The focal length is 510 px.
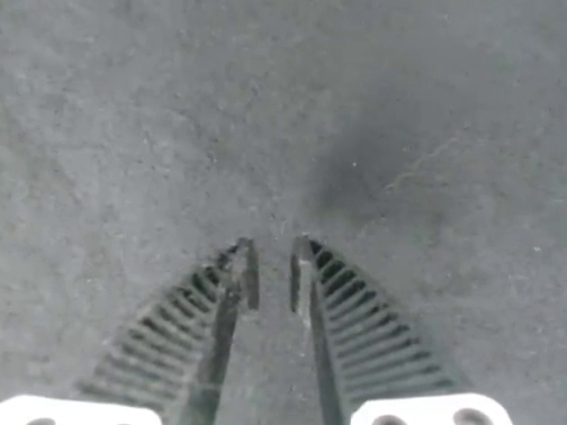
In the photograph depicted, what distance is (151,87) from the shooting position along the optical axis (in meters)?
0.134

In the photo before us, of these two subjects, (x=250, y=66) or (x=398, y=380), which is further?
(x=250, y=66)

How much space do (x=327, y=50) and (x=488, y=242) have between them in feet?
0.220

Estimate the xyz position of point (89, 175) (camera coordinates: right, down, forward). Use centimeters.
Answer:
(-5.3, -1.0, 14.1)

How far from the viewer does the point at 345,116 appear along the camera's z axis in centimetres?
13.3

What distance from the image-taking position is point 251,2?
127mm

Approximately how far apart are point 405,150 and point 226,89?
0.164 feet

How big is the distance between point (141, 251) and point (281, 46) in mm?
69

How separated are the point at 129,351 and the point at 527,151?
0.106 metres

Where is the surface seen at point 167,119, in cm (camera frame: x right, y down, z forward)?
(-3.1, -2.5, 13.6)

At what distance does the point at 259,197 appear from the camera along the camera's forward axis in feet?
0.461

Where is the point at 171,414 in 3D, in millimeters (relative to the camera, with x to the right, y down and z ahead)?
(-17, 30, 80)

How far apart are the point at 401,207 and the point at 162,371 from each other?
0.078 meters

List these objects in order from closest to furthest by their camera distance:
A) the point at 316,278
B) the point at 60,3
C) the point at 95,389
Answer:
the point at 95,389
the point at 316,278
the point at 60,3

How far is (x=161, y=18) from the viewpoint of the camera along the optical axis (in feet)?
0.423

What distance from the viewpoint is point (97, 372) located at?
86mm

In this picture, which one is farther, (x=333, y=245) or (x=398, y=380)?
(x=333, y=245)

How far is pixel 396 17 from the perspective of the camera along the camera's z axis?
0.125 metres

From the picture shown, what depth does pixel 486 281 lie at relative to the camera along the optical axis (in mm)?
141

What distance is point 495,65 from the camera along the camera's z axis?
0.126 metres

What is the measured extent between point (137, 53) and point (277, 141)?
1.68 inches

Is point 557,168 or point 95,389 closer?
point 95,389

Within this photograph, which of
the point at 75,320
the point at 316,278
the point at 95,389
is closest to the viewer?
the point at 95,389
